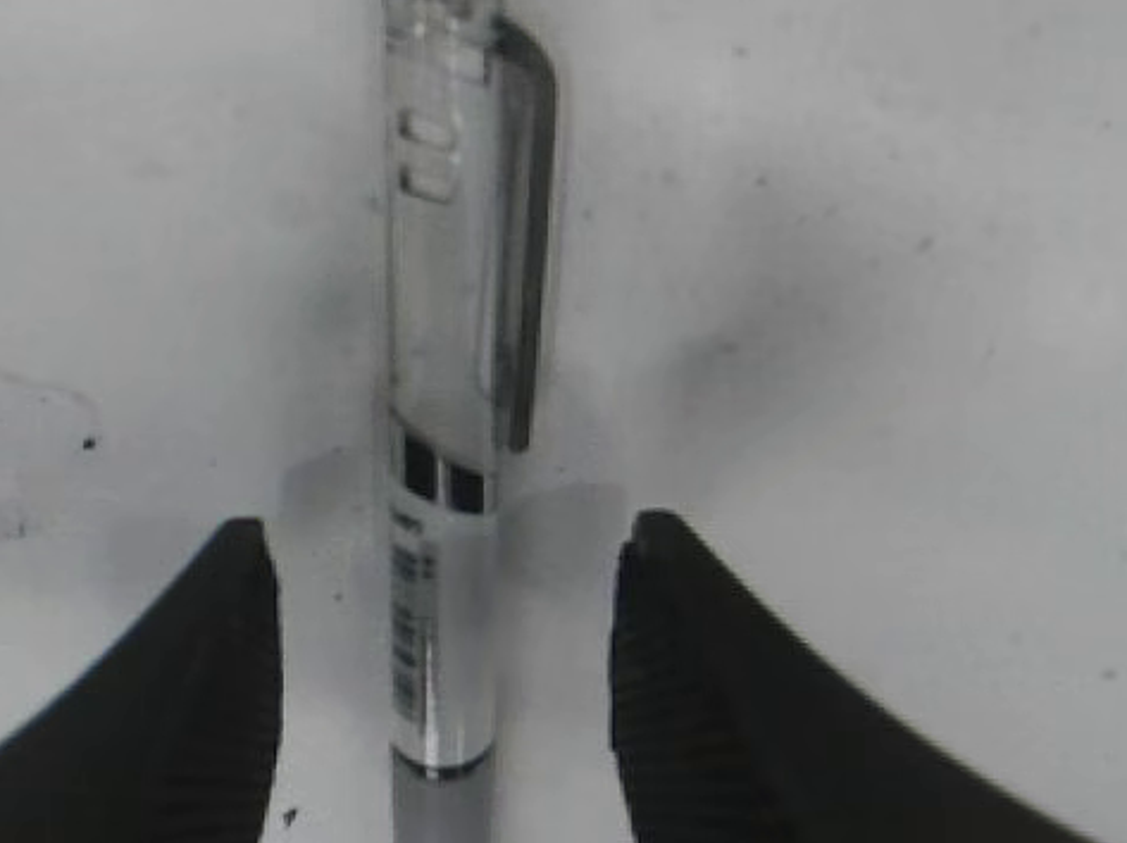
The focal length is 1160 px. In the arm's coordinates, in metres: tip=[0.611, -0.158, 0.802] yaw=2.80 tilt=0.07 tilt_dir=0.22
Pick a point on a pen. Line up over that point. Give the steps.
Pen: pixel (451, 375)
Where the gripper would land: (439, 548)
Offset right in the picture: about 0.001 m
Offset up in the picture: about 0.021 m
Picture right, in the arm's axes = (cos(yaw), sin(yaw)) = (cos(2.80), sin(2.80)) = (-0.942, 0.335)
Picture up, in the arm's axes = (-sin(yaw), cos(yaw)) = (-0.335, -0.942)
Move = offset right * picture right + offset up * picture up = 0.001 * (-0.942, 0.335) + 0.021 * (-0.335, -0.942) = (-0.008, -0.019) m
Goal = tip + move = (0.611, -0.158) + (-0.008, -0.019) = (0.603, -0.177) m
Length of the move = sqrt((-0.008)^2 + (-0.019)^2) = 0.021 m
Lined up to begin with (within 0.02 m)? 0.021 >= 0.02, so no
